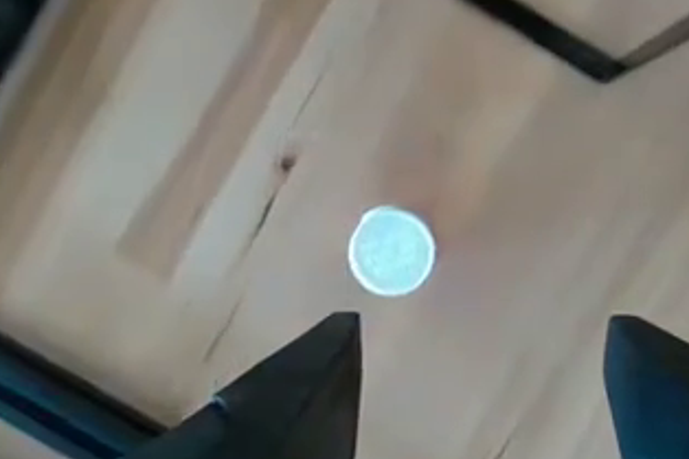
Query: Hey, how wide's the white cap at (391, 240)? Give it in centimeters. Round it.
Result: Approximately 3 cm.
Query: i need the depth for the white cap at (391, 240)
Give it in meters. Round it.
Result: Approximately 0.22 m.
